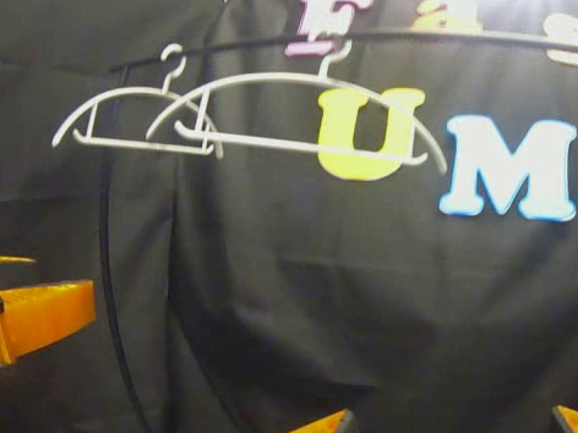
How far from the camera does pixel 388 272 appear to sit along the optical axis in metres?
0.999

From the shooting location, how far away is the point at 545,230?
0.828m

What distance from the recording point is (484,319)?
2.879 ft

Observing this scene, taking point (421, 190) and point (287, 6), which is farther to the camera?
point (287, 6)

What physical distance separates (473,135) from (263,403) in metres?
1.114

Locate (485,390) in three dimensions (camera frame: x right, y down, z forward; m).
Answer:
(0.493, 0.547, 0.870)

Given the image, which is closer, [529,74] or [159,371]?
[529,74]

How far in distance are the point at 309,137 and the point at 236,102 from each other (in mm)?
314

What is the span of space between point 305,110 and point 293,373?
34.80 inches

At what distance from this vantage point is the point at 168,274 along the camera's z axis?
1.288m

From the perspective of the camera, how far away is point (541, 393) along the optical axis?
0.808m

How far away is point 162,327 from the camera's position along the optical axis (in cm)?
119.9

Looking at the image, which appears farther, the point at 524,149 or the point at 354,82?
the point at 354,82

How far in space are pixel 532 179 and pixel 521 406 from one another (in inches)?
28.79

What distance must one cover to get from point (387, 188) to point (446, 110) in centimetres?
29.4

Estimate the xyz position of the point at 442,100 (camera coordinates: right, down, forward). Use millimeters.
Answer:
(397, -369, 981)

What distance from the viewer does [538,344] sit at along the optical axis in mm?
811

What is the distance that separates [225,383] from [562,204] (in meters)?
1.200

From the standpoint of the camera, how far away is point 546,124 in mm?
840

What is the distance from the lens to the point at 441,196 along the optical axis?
95.4 centimetres

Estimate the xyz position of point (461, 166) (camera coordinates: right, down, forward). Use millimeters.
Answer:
(435, -151, 935)
